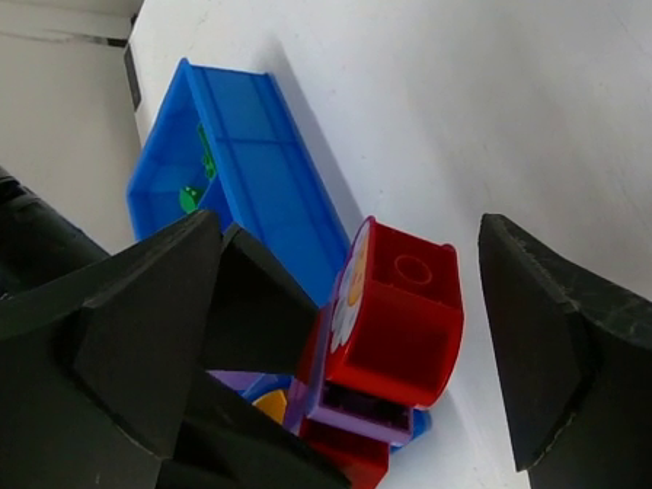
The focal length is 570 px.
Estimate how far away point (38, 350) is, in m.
0.070
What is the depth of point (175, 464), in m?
0.174
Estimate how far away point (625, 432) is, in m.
0.064
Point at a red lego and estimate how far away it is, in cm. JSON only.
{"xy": [396, 323], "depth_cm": 16.2}
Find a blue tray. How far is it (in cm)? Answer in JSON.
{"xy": [267, 187], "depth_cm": 43.4}
